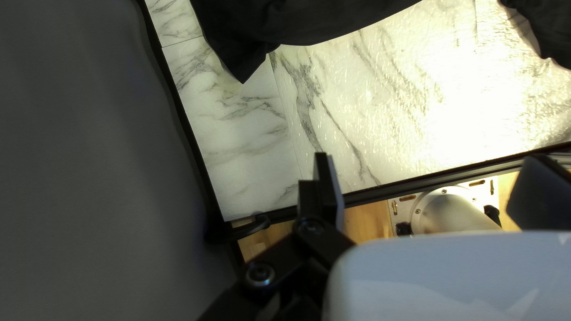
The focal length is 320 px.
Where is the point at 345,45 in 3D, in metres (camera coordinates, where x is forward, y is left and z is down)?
(0.490, -0.086, -0.187)

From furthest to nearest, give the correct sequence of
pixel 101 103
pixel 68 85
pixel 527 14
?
pixel 527 14
pixel 101 103
pixel 68 85

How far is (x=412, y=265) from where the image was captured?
0.07 metres

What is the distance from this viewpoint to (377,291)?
7.1 centimetres

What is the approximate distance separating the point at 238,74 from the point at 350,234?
0.34 meters

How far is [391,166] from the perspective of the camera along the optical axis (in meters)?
0.55

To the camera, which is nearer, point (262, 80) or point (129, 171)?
point (129, 171)

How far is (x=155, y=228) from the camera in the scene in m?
0.42

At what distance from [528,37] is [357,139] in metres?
0.29

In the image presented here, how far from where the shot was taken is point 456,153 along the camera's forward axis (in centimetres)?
54.2

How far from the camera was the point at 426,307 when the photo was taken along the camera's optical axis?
6.6 centimetres

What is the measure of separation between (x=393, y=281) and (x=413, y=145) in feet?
1.66

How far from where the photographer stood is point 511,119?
0.52 metres

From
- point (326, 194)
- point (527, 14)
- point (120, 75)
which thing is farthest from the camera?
point (527, 14)

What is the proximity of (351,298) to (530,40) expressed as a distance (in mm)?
580

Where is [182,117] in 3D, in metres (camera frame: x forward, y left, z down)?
(0.532, 0.171, -0.085)

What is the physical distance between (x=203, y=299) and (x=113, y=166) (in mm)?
262

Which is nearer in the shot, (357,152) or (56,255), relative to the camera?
(56,255)

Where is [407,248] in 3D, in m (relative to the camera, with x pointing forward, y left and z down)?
(0.079, -0.029, 0.019)

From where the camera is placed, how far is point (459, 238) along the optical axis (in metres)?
0.08

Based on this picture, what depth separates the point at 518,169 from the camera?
14.2 cm

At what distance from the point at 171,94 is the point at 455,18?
1.452 ft

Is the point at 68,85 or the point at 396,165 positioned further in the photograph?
the point at 396,165
